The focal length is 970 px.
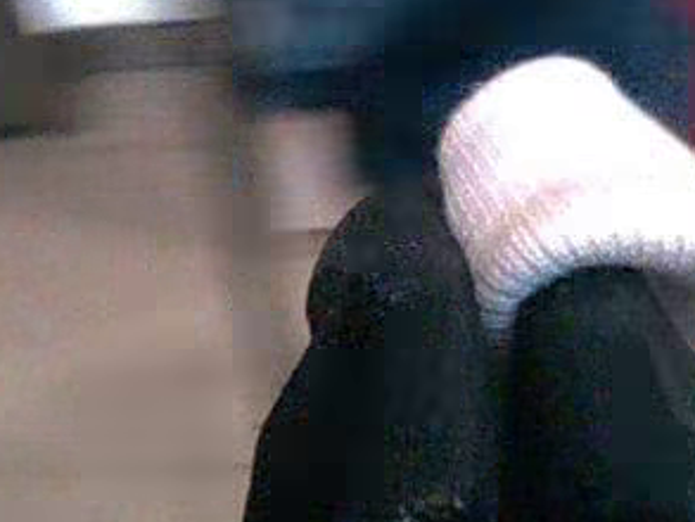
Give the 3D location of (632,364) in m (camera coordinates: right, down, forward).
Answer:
(0.019, 0.007, 0.065)

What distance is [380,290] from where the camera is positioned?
0.07 metres

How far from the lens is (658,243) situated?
0.238ft

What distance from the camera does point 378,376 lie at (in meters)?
0.07

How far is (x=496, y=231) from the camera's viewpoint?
75mm

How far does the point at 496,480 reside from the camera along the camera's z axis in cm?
6.7

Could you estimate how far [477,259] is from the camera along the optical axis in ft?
0.25

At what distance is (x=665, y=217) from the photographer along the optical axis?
0.07 m

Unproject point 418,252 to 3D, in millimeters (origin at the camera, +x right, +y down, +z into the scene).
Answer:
(6, -1, 74)

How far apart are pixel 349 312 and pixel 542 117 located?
0.03 meters

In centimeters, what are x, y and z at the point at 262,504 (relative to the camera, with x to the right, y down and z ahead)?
(-0.5, 1.6, 6.5)

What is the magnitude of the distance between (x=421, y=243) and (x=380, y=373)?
14 millimetres

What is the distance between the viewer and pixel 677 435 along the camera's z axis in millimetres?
62

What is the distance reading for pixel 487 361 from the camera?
0.231 feet
